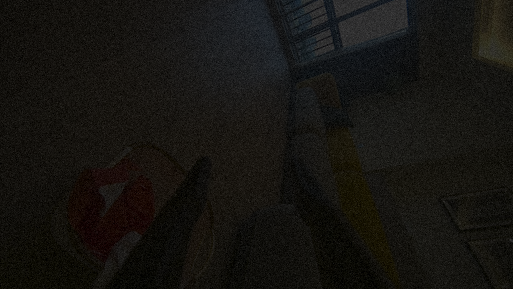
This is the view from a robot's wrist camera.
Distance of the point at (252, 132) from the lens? About 1.33 m
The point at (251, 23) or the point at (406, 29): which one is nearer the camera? The point at (251, 23)
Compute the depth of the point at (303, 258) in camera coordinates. About 0.64 m
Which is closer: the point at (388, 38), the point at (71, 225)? The point at (71, 225)
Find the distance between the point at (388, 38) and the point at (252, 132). About 3.74 m
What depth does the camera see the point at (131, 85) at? About 0.59 m
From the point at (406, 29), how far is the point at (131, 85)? About 4.83 m
